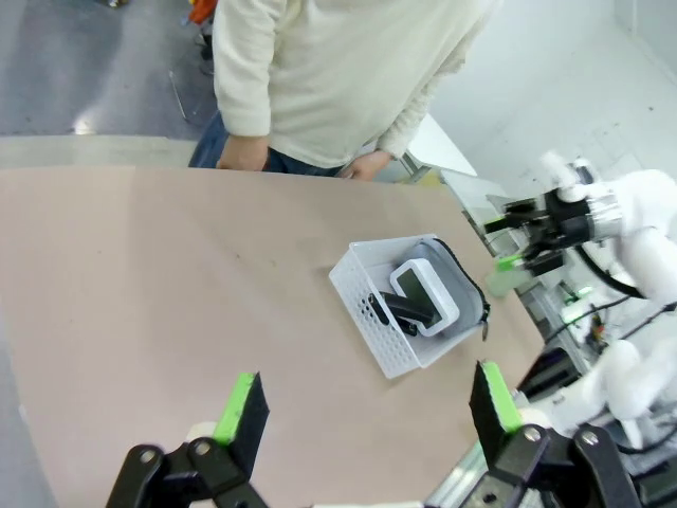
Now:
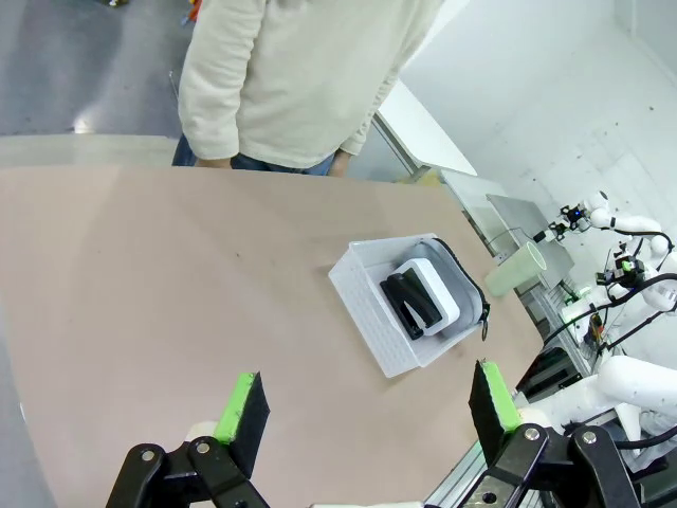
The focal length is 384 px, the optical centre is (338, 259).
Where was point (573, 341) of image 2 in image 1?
[574, 341]
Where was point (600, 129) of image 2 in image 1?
[600, 129]
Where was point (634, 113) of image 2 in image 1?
[634, 113]
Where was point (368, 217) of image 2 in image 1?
[368, 218]
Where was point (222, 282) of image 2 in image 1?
[223, 282]
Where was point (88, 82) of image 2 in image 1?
[88, 82]
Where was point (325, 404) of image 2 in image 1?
[325, 405]
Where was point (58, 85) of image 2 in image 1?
[58, 85]
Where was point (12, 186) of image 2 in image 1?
[12, 187]
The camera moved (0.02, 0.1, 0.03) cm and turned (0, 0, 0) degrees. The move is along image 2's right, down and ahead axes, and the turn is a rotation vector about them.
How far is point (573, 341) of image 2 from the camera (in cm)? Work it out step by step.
Same point in image 1: (574, 341)
Lens distortion: too large to triangulate
Depth by eye ≈ 184.7 cm
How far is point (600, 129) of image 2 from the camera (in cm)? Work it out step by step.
Same point in image 1: (600, 129)
Lens distortion: too large to triangulate
Depth by eye ≈ 242.3 cm
